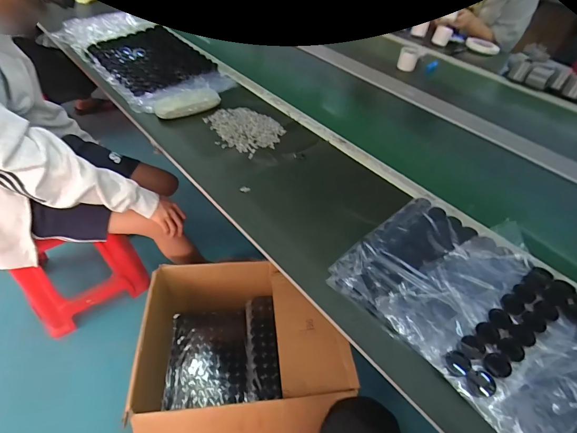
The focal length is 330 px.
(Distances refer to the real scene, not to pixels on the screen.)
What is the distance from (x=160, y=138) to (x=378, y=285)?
0.57 meters

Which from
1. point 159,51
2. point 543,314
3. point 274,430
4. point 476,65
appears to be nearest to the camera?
point 543,314

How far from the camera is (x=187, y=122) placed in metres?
0.78

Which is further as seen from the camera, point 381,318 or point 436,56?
point 436,56

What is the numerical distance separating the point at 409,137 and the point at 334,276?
1214mm

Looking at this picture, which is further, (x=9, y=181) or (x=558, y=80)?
(x=558, y=80)

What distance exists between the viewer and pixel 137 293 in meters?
1.20

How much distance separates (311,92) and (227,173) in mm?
1220

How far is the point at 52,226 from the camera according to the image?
81.5 centimetres

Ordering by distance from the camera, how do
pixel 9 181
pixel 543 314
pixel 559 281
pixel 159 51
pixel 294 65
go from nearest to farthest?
pixel 543 314 → pixel 559 281 → pixel 9 181 → pixel 159 51 → pixel 294 65

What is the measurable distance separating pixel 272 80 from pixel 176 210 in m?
1.13

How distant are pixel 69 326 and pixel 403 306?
111.1 cm

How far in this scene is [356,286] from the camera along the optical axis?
0.50 m

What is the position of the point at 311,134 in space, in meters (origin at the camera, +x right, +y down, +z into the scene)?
(0.056, -0.200, 0.794)

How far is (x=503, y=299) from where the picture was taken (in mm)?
471

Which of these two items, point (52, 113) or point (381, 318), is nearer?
point (381, 318)

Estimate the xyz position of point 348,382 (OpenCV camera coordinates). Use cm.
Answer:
(14.8, 40.8, 80.4)

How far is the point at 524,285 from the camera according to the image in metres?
0.48

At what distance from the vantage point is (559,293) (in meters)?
0.47

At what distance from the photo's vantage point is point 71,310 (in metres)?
1.06

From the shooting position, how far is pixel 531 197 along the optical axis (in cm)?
107.1

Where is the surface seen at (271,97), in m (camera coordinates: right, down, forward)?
(-0.046, -0.321, 0.881)

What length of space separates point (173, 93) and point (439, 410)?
31.65 inches
